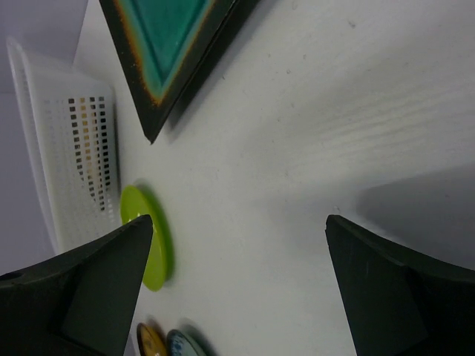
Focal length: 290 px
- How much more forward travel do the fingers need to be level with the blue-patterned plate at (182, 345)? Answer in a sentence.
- The blue-patterned plate at (182, 345) is 8 millimeters ahead.
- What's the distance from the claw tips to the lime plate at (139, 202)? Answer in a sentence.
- It's 295 millimeters.
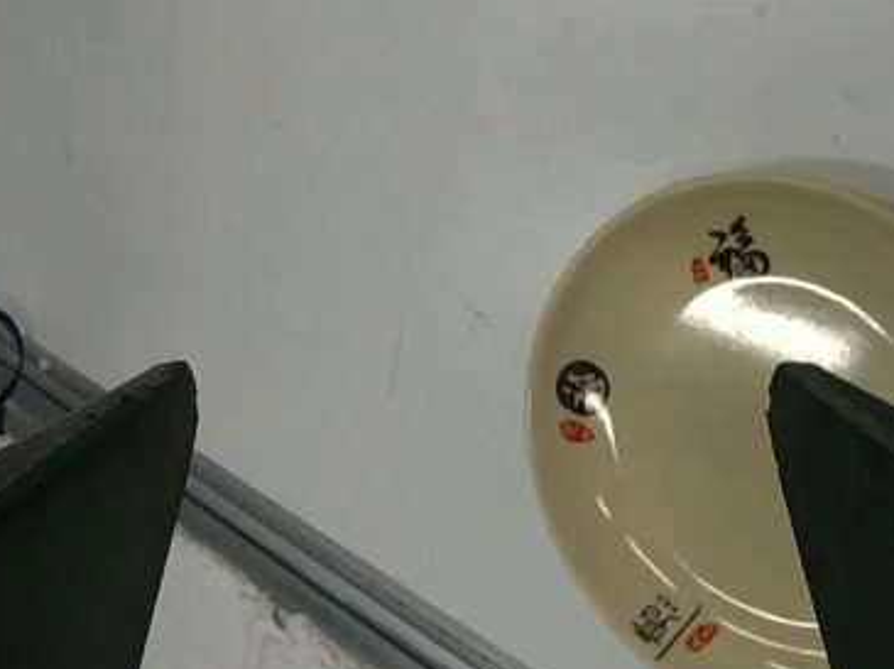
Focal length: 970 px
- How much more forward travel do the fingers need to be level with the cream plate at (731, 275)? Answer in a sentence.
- The cream plate at (731, 275) is 91 millimeters ahead.
